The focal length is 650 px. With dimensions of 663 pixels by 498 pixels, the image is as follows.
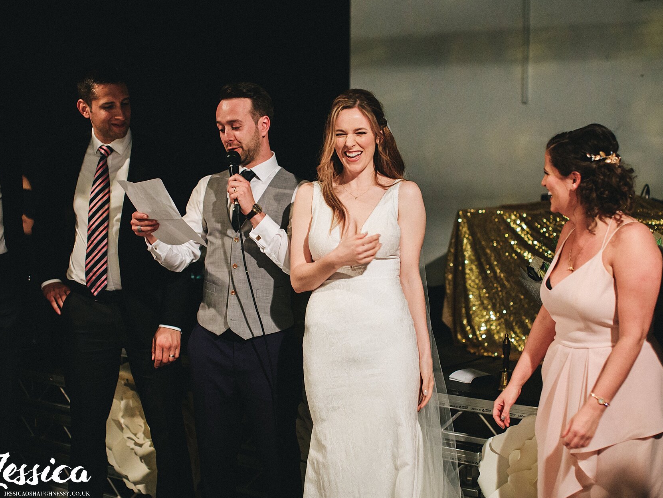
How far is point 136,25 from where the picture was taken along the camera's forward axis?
12.6 ft

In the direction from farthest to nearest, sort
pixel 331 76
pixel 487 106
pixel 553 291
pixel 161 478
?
1. pixel 487 106
2. pixel 331 76
3. pixel 161 478
4. pixel 553 291

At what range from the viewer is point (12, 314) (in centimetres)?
298

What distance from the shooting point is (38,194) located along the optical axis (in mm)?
3819

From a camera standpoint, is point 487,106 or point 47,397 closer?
point 47,397

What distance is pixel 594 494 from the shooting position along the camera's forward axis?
6.86 feet

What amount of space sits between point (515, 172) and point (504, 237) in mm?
1434

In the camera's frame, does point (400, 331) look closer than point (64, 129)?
Yes

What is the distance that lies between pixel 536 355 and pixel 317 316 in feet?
2.67

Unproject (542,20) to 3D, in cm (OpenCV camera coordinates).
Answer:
(175, -189, 532)

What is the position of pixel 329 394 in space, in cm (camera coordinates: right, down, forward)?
(-1, 54, 239)

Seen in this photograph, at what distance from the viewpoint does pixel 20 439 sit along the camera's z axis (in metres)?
3.86

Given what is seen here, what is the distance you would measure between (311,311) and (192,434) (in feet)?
4.04

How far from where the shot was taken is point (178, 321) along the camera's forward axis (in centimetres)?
284

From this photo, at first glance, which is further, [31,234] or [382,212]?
[31,234]

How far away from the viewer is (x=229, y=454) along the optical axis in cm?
272

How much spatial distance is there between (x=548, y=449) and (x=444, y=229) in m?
3.68

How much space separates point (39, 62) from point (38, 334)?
165 centimetres

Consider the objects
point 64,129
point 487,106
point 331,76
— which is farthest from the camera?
point 487,106

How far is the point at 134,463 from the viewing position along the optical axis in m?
3.27

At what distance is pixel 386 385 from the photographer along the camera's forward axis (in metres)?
2.33

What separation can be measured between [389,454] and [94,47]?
2.85m

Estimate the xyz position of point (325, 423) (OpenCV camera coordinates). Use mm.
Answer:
(-20, 644, 2394)
